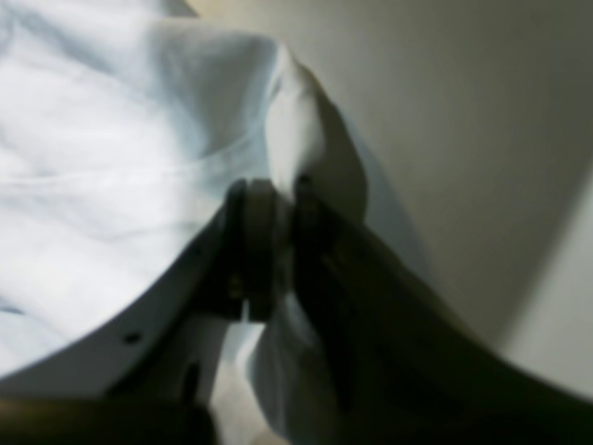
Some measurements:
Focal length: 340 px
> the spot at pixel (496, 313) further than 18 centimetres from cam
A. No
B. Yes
A
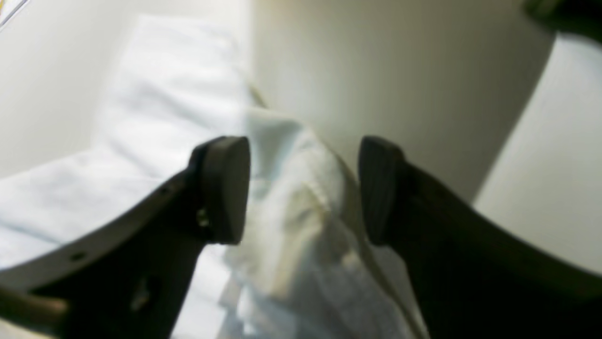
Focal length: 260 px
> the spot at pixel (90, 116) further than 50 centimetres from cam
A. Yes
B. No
B
